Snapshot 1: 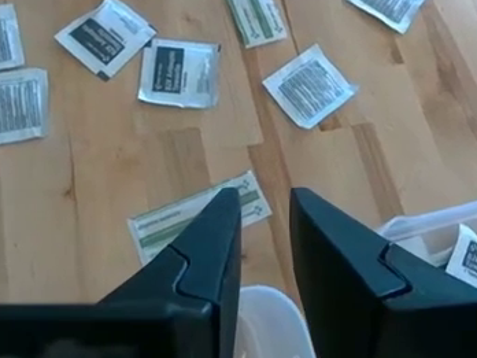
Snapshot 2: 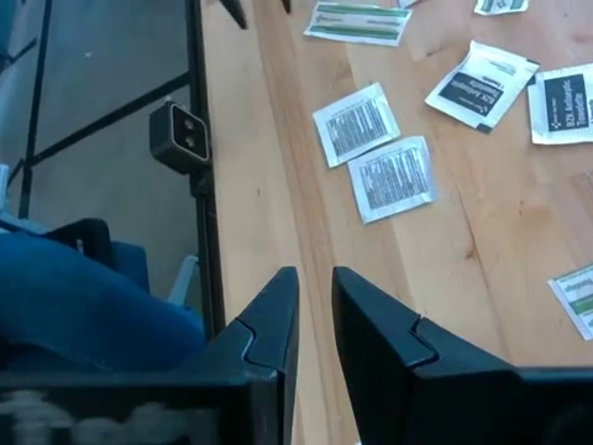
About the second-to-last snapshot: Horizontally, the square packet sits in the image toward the left.
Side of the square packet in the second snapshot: right.
